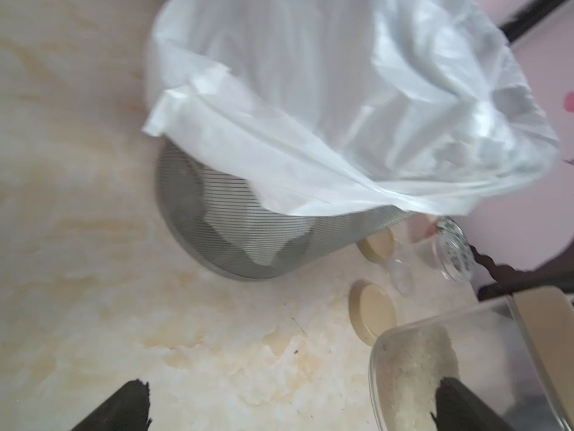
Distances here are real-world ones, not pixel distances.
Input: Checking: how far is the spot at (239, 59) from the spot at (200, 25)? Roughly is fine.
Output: 3 centimeters
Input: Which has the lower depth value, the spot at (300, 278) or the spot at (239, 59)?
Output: the spot at (239, 59)
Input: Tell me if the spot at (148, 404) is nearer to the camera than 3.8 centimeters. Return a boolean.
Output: false
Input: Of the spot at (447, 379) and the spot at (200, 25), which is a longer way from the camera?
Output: the spot at (200, 25)
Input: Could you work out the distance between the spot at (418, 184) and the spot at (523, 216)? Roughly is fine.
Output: 75 centimeters
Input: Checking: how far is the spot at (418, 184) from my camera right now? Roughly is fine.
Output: 15 centimeters
